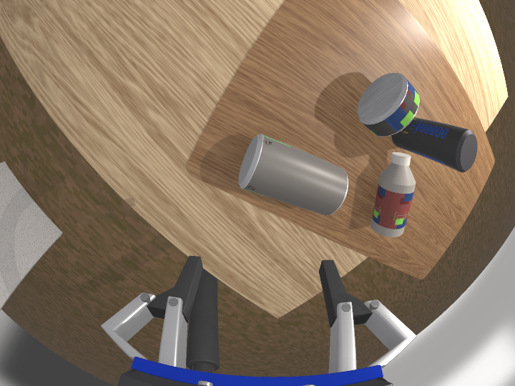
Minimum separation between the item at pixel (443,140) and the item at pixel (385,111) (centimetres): 3.7 centimeters
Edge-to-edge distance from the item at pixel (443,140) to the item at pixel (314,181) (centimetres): 11.0 centimeters
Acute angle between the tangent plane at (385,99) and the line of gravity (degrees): 0 deg
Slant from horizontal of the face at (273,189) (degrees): 27 deg
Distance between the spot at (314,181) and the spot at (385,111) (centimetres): 11.5 centimeters
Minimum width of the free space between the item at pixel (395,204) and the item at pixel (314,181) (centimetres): 7.5 centimeters
